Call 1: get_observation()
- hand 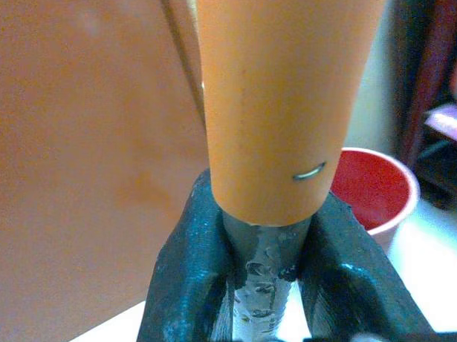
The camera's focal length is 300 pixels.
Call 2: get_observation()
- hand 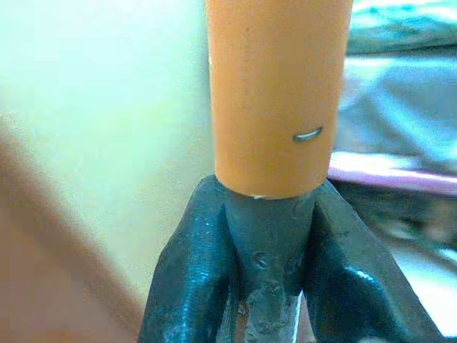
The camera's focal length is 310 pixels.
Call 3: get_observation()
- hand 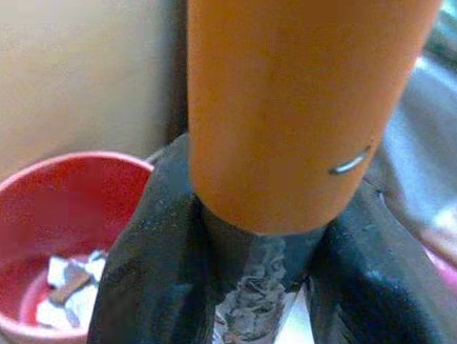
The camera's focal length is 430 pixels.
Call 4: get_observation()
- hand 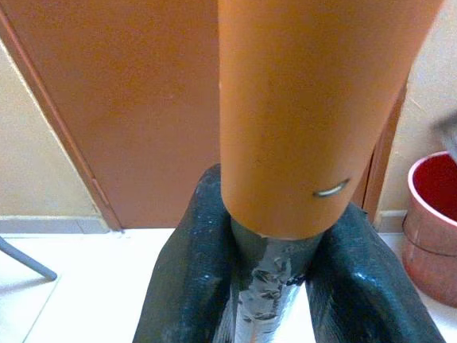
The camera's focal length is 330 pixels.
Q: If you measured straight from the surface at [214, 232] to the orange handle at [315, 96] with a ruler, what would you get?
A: Roughly 3.4 centimeters.
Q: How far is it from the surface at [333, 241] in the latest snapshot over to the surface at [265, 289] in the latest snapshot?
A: Looks like 2.2 centimeters.
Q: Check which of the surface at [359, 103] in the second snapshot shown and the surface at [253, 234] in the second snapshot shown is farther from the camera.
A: The surface at [359, 103] in the second snapshot shown sits farther back.
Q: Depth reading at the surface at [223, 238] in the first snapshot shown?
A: Depth: 6.7 centimeters.
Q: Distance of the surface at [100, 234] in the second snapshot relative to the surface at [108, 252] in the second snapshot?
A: My estimate is 4.5 centimeters.
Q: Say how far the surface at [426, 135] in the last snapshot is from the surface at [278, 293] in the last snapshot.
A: 81.3 centimeters
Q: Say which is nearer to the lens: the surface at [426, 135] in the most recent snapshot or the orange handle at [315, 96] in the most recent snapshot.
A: That's the orange handle at [315, 96] in the most recent snapshot.
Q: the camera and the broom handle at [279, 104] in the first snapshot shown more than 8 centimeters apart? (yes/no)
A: no
